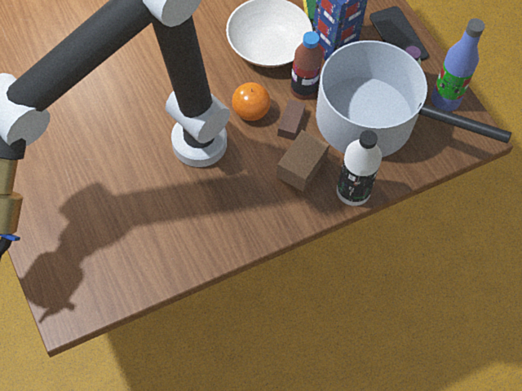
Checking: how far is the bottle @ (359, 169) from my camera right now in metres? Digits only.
1.44

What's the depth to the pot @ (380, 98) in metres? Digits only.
1.66

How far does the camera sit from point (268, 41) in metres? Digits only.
1.72

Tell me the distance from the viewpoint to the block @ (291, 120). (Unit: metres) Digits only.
1.60

